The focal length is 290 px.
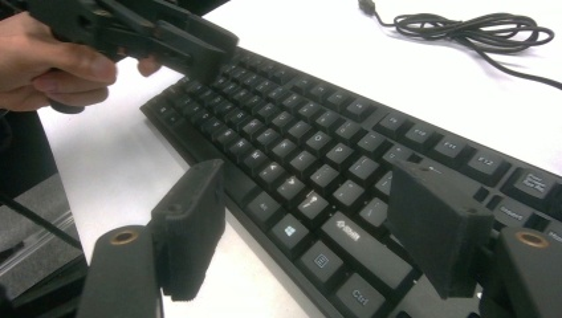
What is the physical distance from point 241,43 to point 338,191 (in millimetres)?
286

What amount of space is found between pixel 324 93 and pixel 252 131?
6.3 cm

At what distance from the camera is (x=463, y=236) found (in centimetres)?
6.6

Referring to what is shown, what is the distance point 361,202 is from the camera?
0.159 meters

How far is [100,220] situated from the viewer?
0.737 feet

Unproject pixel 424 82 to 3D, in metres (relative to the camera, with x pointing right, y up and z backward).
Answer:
(0.120, 0.064, -0.239)

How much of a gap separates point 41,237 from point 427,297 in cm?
140.7

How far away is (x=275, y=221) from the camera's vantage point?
0.167 metres

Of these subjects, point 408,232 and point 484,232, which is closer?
point 484,232

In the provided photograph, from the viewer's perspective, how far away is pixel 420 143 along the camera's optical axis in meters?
0.170

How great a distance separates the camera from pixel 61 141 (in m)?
0.317

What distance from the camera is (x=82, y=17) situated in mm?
158

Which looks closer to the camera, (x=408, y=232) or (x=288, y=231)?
(x=408, y=232)

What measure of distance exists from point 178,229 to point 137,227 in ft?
0.035

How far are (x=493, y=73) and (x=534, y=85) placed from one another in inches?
1.11

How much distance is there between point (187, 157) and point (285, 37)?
0.213 metres

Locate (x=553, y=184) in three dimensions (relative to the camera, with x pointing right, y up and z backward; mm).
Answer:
(129, -12, -136)

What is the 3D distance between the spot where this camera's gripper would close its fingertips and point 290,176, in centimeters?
7.2

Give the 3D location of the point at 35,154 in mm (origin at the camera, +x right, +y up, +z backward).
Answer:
(-943, 17, -1099)

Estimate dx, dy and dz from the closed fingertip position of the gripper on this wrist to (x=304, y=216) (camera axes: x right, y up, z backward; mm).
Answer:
(4, -26, -49)

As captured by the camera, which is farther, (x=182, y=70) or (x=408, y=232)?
(x=182, y=70)

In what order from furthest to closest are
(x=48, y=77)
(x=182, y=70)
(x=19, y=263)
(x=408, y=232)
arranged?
(x=19, y=263) > (x=48, y=77) > (x=182, y=70) > (x=408, y=232)

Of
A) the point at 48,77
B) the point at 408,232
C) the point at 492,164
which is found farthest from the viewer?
the point at 48,77

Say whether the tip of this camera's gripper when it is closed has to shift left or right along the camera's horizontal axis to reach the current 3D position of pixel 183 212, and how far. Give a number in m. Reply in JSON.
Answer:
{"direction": "left", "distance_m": 0.031}

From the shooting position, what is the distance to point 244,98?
0.249 metres

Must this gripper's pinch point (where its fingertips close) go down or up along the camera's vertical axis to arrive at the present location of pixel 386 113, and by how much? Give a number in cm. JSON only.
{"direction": "up", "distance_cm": 3.8}

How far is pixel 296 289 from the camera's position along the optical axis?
154 mm
